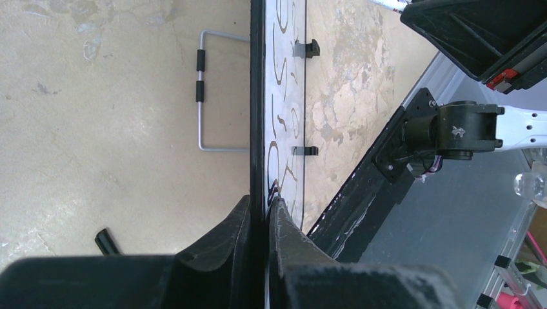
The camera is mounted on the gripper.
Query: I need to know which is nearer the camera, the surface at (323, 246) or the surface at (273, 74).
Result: the surface at (273, 74)
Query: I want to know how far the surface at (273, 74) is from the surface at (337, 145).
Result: 34.6 cm
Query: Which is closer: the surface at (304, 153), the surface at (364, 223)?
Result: the surface at (304, 153)
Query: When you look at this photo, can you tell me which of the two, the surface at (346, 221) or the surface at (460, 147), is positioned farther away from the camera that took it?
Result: the surface at (346, 221)
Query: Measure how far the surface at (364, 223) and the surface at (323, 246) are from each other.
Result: 9.1 cm
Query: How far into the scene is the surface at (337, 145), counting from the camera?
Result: 45.7 cm
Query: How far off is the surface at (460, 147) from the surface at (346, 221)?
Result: 20.3 cm
